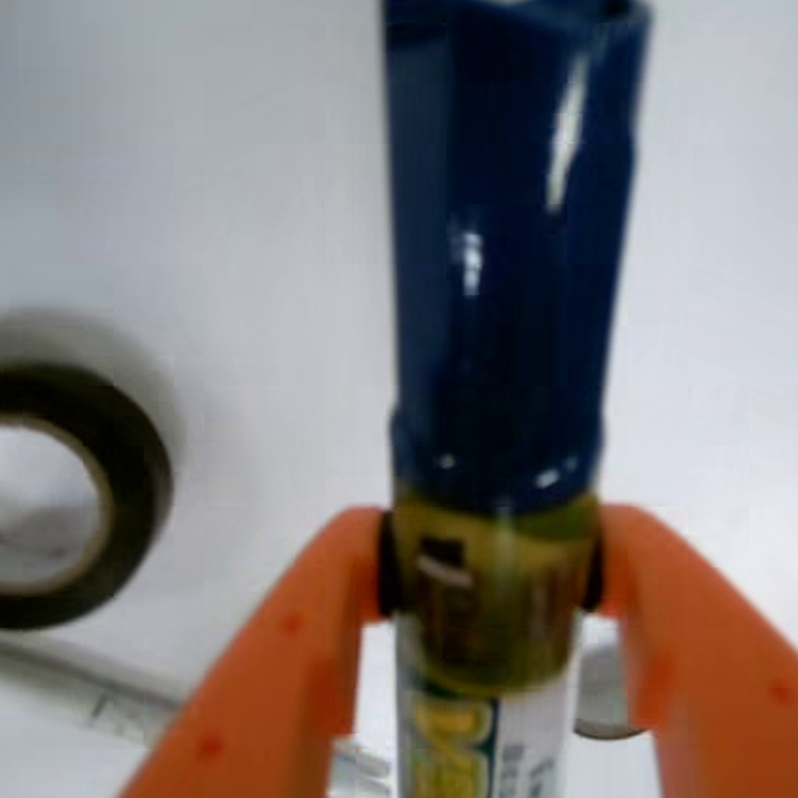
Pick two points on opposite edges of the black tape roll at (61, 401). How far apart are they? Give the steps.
Physical size ≈ 6.6 cm
Edge pixels: (23, 365), (23, 628)
Apparent size = 628 - 365 = 263 px
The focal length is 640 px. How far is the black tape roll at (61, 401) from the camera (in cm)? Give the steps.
Distance = focal length * physical size / apparent size = 640 * 6.6 / 263 = 16.1 cm
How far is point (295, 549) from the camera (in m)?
0.183
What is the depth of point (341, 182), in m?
0.165
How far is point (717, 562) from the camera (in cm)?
20.6
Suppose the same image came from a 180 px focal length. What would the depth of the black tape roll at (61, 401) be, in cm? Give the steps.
Distance = focal length * physical size / apparent size = 180 * 6.6 / 263 = 4.5 cm
